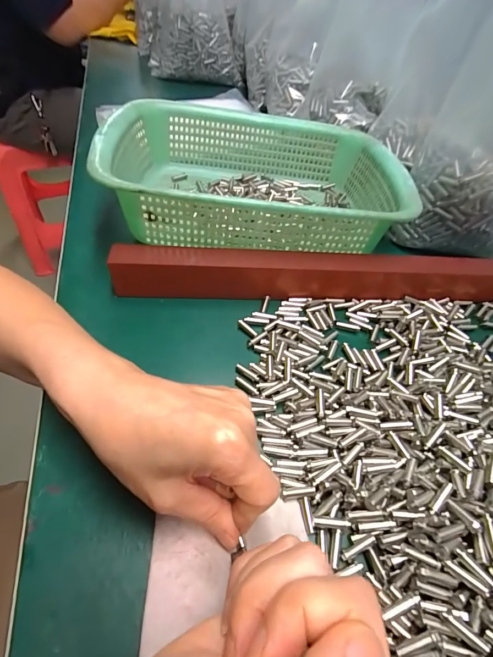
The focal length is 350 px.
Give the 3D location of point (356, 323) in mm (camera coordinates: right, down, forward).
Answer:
(100, -4, 310)

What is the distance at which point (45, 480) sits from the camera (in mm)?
209

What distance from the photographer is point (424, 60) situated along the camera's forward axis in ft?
1.230

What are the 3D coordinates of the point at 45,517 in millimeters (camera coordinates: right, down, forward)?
(-110, 104, 196)

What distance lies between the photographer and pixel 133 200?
29.3cm

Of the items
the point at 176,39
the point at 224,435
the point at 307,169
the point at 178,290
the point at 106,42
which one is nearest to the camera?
the point at 224,435

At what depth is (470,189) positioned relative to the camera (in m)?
0.327

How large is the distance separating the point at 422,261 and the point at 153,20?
0.823 metres

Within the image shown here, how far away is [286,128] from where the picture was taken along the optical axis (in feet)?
1.435

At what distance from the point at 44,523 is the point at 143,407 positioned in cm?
9.3

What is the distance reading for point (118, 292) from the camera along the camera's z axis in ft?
1.013

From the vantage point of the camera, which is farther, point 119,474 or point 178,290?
point 178,290

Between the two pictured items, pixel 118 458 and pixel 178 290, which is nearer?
pixel 118 458

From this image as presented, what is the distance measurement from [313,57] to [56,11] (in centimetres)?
64.0

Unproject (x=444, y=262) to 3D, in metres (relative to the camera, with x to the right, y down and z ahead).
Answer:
(0.190, -0.063, 0.328)

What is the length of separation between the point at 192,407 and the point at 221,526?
0.219 feet

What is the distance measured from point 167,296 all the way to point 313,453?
0.184 metres

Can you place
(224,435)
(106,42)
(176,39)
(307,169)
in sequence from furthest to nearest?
(106,42), (176,39), (307,169), (224,435)

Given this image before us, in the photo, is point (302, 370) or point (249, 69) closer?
point (302, 370)

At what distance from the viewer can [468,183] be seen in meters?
0.325

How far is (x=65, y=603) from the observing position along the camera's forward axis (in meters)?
0.171

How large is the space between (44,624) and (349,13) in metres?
0.683

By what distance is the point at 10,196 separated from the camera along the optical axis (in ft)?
4.085
